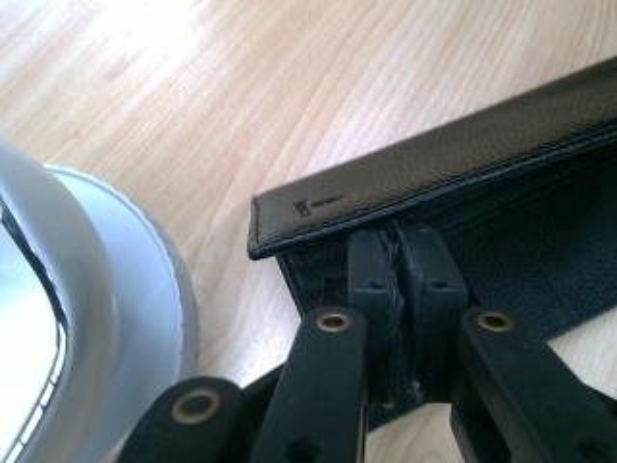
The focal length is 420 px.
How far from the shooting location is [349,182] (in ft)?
0.469

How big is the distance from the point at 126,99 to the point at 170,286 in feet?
0.364

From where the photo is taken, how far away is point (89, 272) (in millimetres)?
118

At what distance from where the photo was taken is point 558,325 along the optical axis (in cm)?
15.4

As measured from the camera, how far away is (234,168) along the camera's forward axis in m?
0.201

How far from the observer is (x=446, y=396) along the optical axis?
0.260ft

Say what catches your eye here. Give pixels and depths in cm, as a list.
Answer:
- black wallet (556, 232): 16.6 cm

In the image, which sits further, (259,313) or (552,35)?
(552,35)

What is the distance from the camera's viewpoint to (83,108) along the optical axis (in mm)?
223

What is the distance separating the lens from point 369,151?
197 mm

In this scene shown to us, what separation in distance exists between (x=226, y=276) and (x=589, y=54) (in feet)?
0.700

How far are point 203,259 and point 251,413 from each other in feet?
0.428

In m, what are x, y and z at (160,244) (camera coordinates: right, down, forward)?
(-0.059, 0.005, 0.176)

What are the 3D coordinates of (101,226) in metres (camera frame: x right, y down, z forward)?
(-0.085, -0.002, 0.181)

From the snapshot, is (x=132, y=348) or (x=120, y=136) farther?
(x=120, y=136)

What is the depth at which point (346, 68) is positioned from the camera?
0.216 metres
